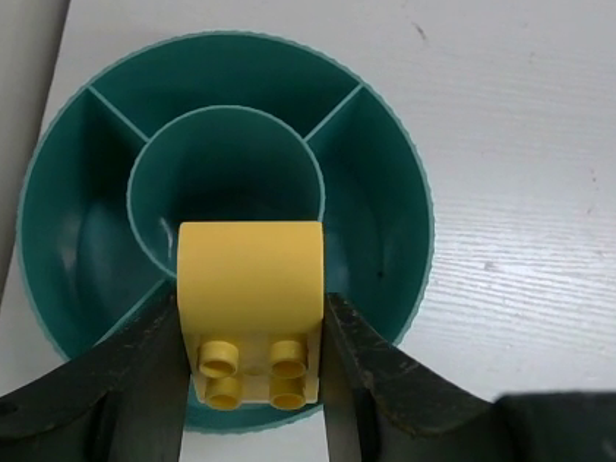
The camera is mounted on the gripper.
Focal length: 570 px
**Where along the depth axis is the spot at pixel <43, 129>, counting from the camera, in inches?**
The camera is 11.8 inches from the spot at pixel <43, 129>.

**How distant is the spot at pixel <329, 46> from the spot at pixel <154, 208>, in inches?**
Estimated: 6.6 inches.

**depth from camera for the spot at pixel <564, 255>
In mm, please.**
Roughly 314 millimeters from the viewpoint.

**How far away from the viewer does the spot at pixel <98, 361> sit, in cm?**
That's 9.3 centimeters.

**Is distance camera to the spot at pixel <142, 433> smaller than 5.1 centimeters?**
no

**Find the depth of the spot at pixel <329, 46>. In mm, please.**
The spot at pixel <329, 46> sits about 332 millimeters away.

